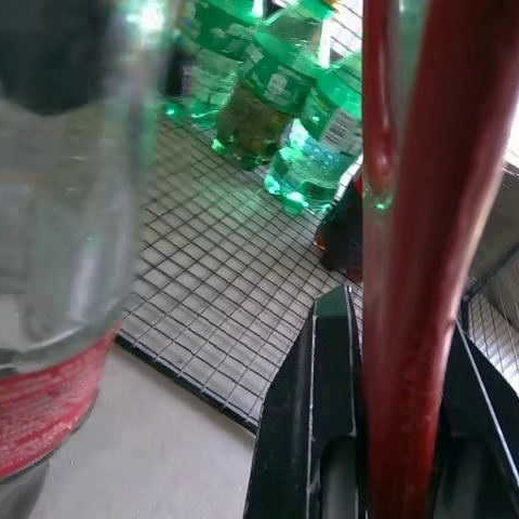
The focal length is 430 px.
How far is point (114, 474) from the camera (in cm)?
15.7
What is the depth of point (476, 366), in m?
0.072
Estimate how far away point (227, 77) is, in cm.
33.4
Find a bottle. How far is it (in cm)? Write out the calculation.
Position in the image: (288, 51)
Edge pixels: (246, 59), (306, 95)
Size in pixels = sqrt((306 - 246)^2 + (95 - 59)^2) = 70 px
Actual size: about 5.0 cm
Depth = focal length * actual size / size in pixels = 430 * 5.0 / 70 = 30.7 cm
